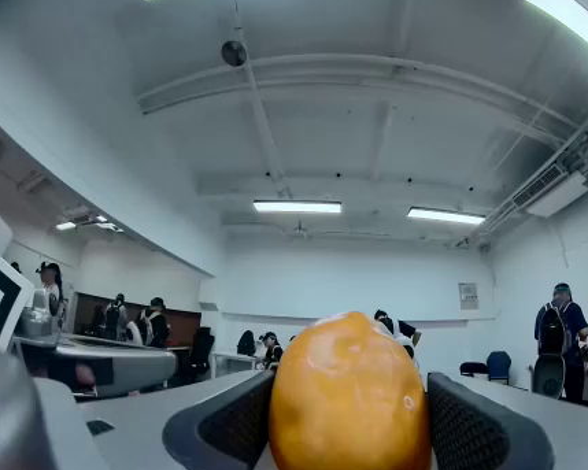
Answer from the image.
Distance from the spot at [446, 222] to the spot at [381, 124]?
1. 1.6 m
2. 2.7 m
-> 2
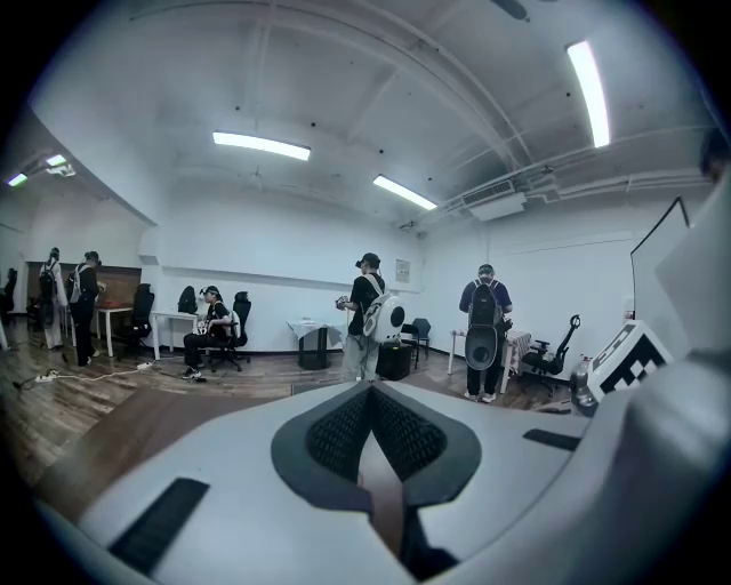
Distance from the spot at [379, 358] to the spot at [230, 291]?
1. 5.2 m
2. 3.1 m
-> 2
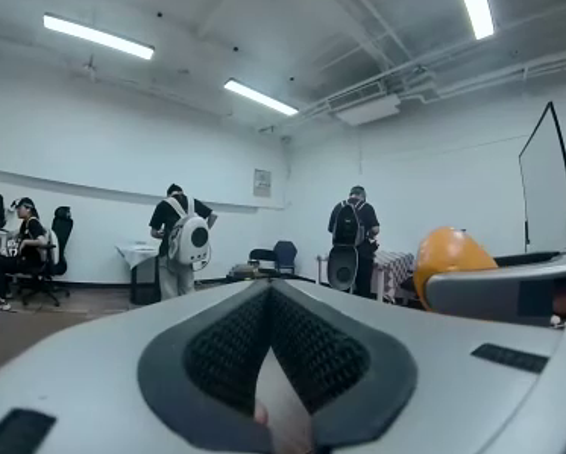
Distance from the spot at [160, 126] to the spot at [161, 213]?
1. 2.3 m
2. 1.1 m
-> 1
